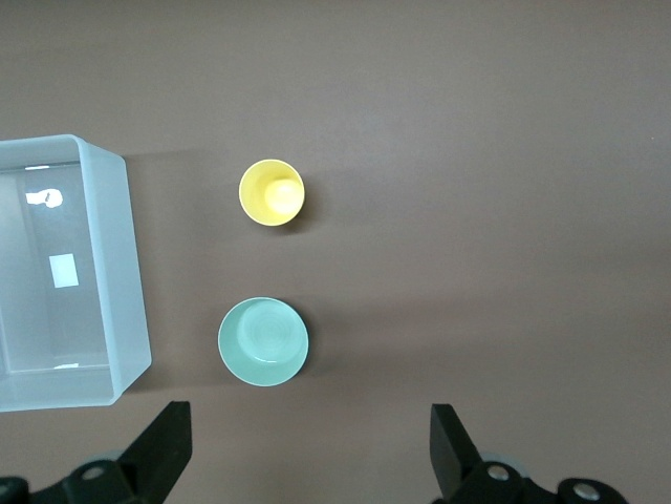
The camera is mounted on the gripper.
[request] How far must I push the gripper forward so the fingertips line up with the yellow cup located at (273,192)?
[reply] 40 cm
[request] Forward distance along the tool axis, fingertips to the pale green bowl located at (264,340)?
[reply] 41 cm
[request] Check whether the end effector's approach axis comes within 5 cm of the pale green bowl located at (264,340). (Y/N)
[reply] N
